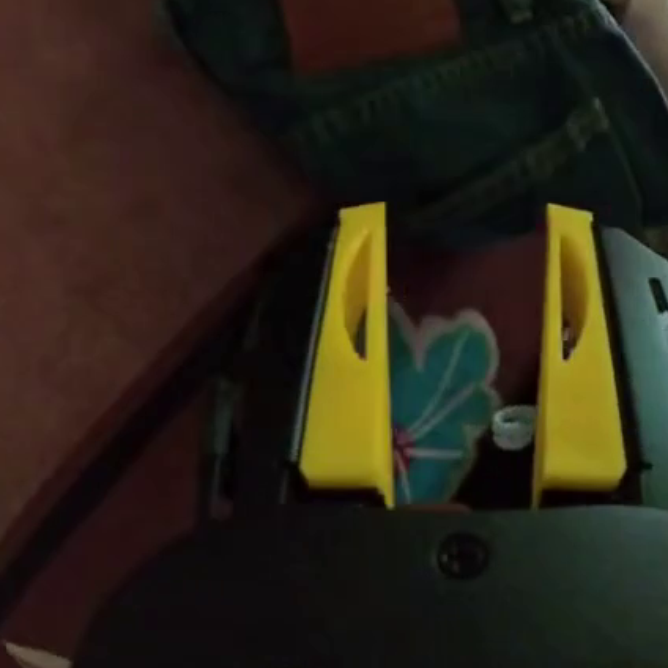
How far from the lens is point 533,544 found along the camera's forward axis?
5.2 centimetres

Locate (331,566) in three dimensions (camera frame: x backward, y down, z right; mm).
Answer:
(-57, 31, -2)

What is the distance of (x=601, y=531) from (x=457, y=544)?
19 millimetres

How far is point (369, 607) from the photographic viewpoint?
5.3cm

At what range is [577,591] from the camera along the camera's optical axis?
0.047 m

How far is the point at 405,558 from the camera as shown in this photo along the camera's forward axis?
2.18 inches

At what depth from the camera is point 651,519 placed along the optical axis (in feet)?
0.160

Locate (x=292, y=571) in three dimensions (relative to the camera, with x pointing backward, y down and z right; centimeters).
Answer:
(-5.8, 3.2, -0.7)

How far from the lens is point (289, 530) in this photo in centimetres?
6.2

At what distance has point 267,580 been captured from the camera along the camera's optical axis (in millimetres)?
58

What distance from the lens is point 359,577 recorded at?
0.055m

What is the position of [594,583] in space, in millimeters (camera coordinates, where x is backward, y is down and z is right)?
(-47, 34, 29)

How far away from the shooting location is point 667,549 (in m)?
0.046
